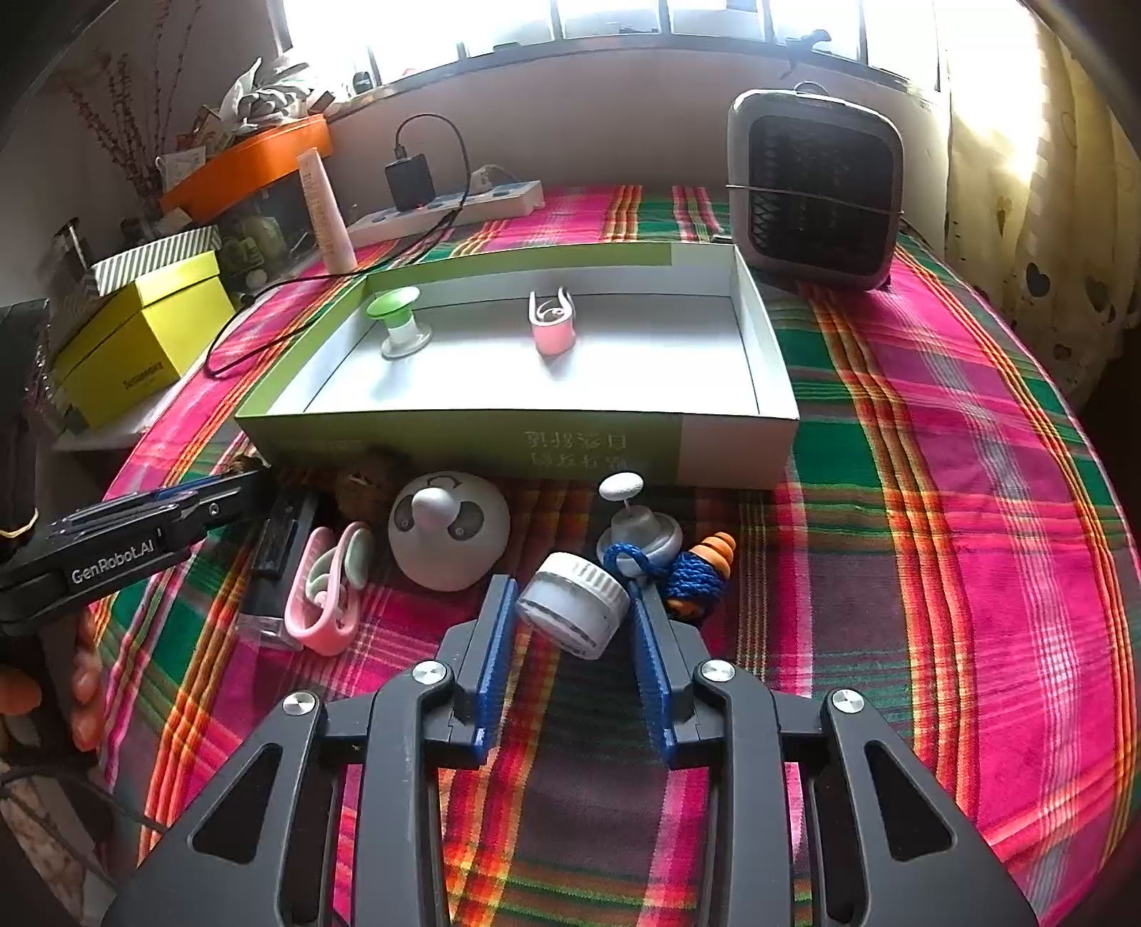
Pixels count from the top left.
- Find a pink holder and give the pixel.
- [553, 325]
